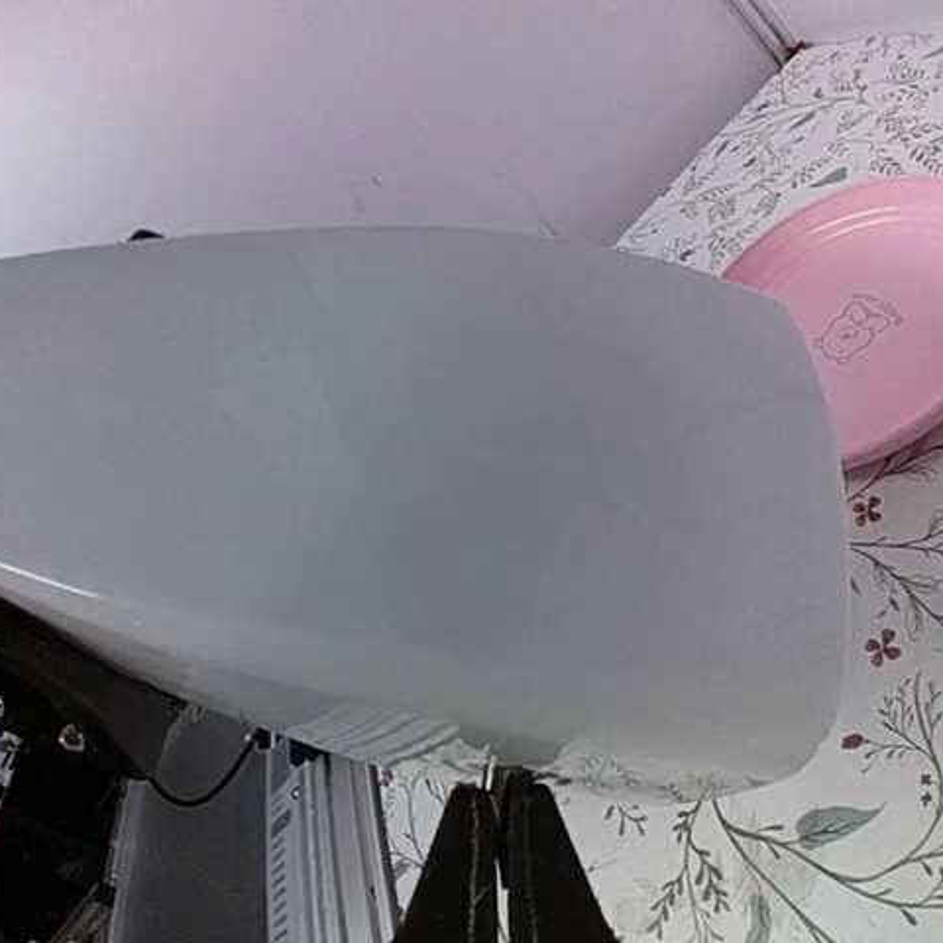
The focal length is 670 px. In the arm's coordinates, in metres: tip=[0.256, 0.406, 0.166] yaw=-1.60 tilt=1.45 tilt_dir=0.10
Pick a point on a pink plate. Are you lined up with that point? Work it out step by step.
Pink plate: pixel (894, 274)
Going straight down, the gripper lands at: (855, 915)
Offset right in the picture ≈ 0.153 m
Offset up in the picture ≈ 0.255 m
Picture right, in the arm's axes = (cos(yaw), sin(yaw)) = (cos(-1.60), sin(-1.60)) = (-0.029, -1.000)
Picture up, in the arm's axes = (-sin(yaw), cos(yaw)) = (1.000, -0.029)
Move = offset right × picture right + offset up × picture up = 0.153 × (-0.029, -1.000) + 0.255 × (1.000, -0.029) = (0.251, -0.160) m
New position = tip + move = (0.256, 0.406) + (0.251, -0.160) = (0.507, 0.246) m
Length of the move = √(0.251² + (-0.160)²) = 0.298 m
Lined up (within 0.02 m)? 0.298 ≥ 0.02, so no
